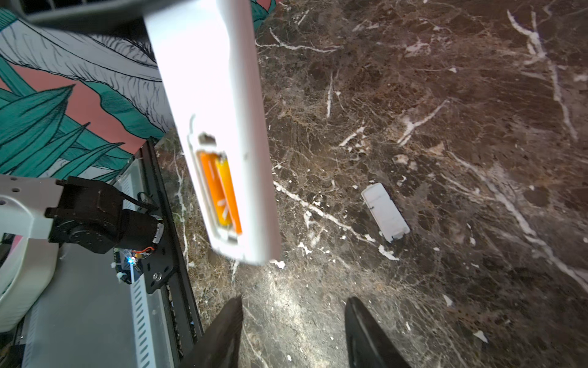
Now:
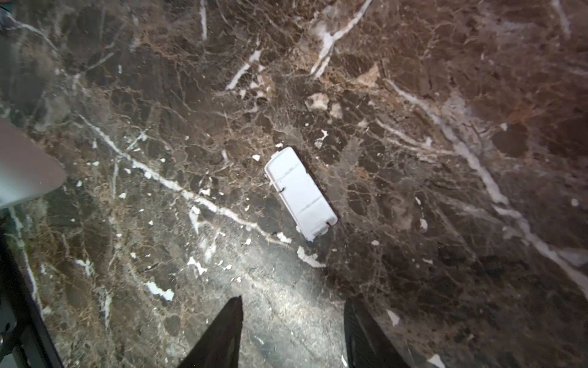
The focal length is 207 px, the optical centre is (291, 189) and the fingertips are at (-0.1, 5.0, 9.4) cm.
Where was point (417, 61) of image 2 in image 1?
[471, 143]
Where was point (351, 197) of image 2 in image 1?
[420, 218]
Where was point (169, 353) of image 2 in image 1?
[275, 304]
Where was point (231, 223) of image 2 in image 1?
[333, 224]
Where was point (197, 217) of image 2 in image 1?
[309, 218]
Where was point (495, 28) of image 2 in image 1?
[525, 130]
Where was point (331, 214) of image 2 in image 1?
[405, 227]
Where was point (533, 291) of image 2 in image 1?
[556, 295]
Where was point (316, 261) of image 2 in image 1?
[392, 255]
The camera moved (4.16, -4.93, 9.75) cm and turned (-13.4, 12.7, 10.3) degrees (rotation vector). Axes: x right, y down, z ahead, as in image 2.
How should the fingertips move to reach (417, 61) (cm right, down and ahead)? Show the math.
In image 1: (471, 143)
Lens distortion: small
Corrected for the turn = (471, 143) rotated by (13.4, -12.7, -10.3) degrees = (401, 73)
Shift in x = 401 - 417 = -16 px
Pixels from centre = 401 - 291 = 110 px
Depth = (focal length * move right - pixels from centre * move ahead) / shift = (207 * 4.16 - 110 * 9.75) / (-16) = (861.12 - 1072.5) / (-16) = -211.38 / (-16) = 13.2 cm
Right of the camera: about 8.1 cm
Down from the camera: about -7.8 cm
From the fingertips = (right, down, depth) - fingertips = (8.1, -7.8, 13.2) - (-0.1, 5.0, 9.4) = (8.2, -12.8, 3.8) cm
Would closing now pinch that exact spot? no
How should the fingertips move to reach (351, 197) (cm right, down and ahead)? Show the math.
In image 1: (420, 218)
Lens distortion: small
Corrected for the turn = (420, 218) rotated by (13.4, -12.7, -10.3) degrees = (362, 151)
Shift in y = 151 - 197 = -46 px
Pixels from centre = 151 - 189 = -38 px
Depth = (focal length * move down - pixels from centre * move ahead) / shift = (207 * (-4.93) - (-38) * 9.75) / (-46) = (-1020.51 - (-370.5)) / (-46) = -650.01 / (-46) = 14.1 cm
Right of the camera = (x - centre x) * depth / focal length = (351 - 291) * 14.1 / 207 = 4.1 cm
Down from the camera = (y - centre y) * depth / focal length = (197 - 189) * 14.1 / 207 = 0.5 cm
From the fingertips = (right, down, depth) - fingertips = (4.1, 0.5, 14.1) - (-0.1, 5.0, 9.4) = (4.2, -4.5, 4.7) cm
Would closing now pinch that exact spot? no
